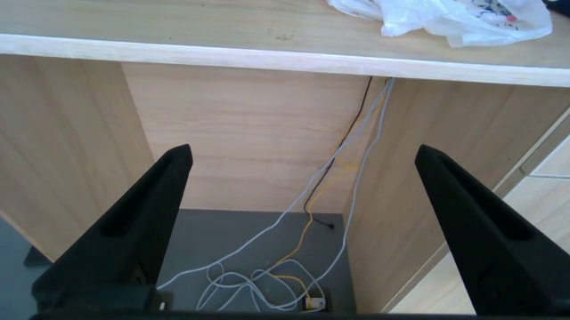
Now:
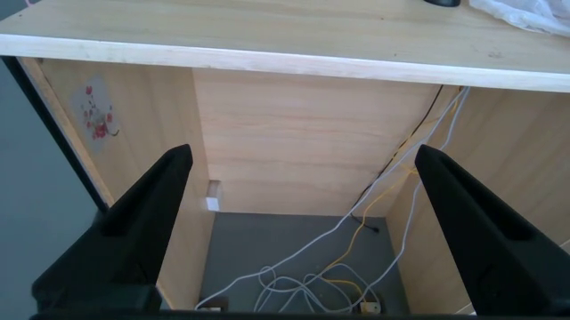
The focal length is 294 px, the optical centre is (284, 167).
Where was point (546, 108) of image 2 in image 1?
[443, 98]
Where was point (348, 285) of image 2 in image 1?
[294, 281]
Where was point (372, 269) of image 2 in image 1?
[322, 265]
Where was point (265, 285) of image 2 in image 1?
[212, 281]
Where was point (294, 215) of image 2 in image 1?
[249, 211]
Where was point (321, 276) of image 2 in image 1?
[269, 272]
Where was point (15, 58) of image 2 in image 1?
out of view
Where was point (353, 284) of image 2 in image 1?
[297, 280]
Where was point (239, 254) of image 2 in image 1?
[189, 249]
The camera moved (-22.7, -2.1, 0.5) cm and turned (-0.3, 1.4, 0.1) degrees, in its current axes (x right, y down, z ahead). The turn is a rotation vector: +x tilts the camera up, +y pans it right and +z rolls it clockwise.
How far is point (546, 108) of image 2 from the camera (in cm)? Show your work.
Same point in image 1: (443, 98)
Lens distortion: small
Without the rotation = (443, 98) rotated by (0.3, -1.4, -0.1) degrees = (434, 97)
Parallax in x = 434 - 546 = -112 px
Pixels from centre = 434 - 284 = 150 px
Depth = (focal length × move right - pixels from centre × move ahead) / parallax = (294 × (-22.7) - 150 × 0.5) / (-112) = (-6673.8 - 75) / (-112) = -6748.8 / (-112) = 60.3 cm
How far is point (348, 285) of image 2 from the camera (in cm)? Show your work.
Same point in image 1: (294, 281)
Lens distortion: small
Without the rotation = (294, 281) rotated by (0.3, -1.4, -0.1) degrees = (287, 279)
Parallax in x = 287 - 348 = -61 px
Pixels from centre = 287 - 284 = 3 px
Depth = (focal length × move right - pixels from centre × move ahead) / parallax = (294 × (-22.7) - 3 × 0.5) / (-61) = (-6673.8 - 1.5) / (-61) = -6675.3 / (-61) = 109.4 cm
